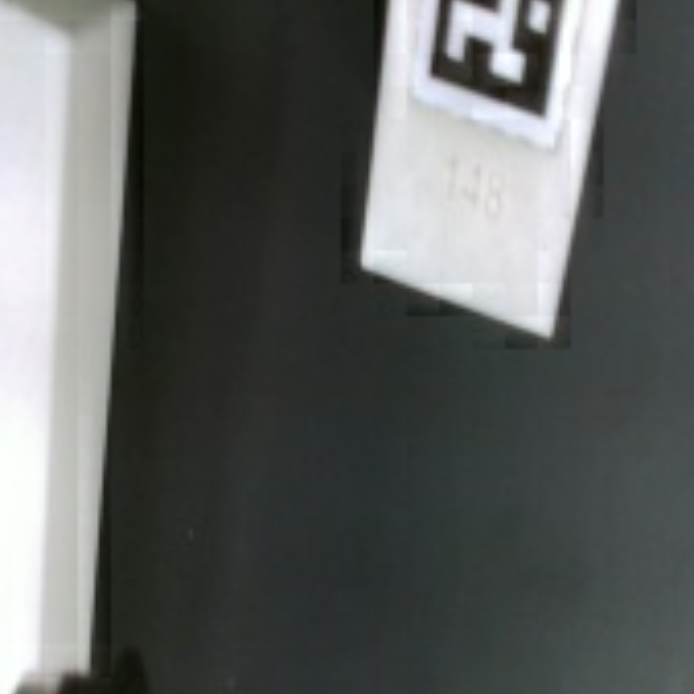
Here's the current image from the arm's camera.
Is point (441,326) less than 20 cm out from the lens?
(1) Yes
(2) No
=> (1)
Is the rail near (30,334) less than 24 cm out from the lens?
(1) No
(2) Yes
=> (2)
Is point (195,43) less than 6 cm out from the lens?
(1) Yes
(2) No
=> (2)
